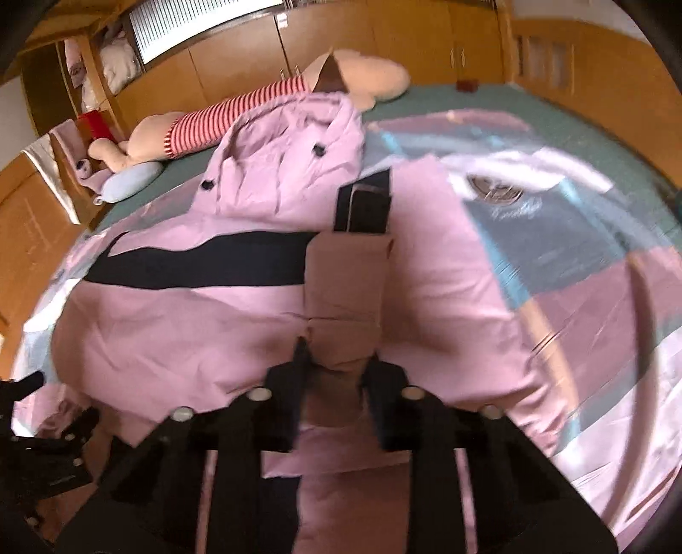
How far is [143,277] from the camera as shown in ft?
0.608

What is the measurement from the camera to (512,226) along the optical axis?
243 millimetres

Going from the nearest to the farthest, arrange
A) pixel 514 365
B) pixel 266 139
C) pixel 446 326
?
pixel 514 365 → pixel 446 326 → pixel 266 139

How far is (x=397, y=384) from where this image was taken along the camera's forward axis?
0.085 m

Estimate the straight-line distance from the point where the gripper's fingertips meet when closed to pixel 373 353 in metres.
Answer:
0.029

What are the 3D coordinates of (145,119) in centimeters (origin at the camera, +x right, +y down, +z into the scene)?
(-74.1, -61.6, 66.6)

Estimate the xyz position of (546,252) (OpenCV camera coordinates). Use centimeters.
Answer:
(21.8, -2.9, 21.0)

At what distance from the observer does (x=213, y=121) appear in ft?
2.257

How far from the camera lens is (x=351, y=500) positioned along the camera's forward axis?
0.332 feet

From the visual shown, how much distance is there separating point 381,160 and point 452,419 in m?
0.374

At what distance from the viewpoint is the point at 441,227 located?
0.185 meters

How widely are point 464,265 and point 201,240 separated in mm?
198

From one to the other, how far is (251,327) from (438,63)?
4.284ft

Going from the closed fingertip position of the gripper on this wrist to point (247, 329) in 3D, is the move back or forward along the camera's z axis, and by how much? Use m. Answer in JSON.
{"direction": "forward", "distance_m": 0.024}

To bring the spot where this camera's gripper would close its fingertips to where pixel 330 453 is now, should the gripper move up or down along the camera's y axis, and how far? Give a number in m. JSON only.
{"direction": "down", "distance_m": 0.059}

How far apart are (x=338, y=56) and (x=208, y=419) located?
3.008 feet

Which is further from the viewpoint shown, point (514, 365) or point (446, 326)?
point (446, 326)

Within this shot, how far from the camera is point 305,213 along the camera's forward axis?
219 mm

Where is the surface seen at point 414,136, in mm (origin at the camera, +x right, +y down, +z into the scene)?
(145, -273, 434)

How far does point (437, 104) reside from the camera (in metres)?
0.638

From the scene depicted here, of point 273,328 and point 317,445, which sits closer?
point 317,445

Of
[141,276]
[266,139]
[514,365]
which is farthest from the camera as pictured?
[266,139]

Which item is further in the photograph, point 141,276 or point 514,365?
point 141,276

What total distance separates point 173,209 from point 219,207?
24.8 cm

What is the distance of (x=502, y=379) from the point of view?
12.3 centimetres

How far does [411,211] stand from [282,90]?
76.0cm

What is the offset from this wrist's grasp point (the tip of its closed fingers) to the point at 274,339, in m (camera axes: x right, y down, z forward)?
(-0.038, -0.001, 0.018)
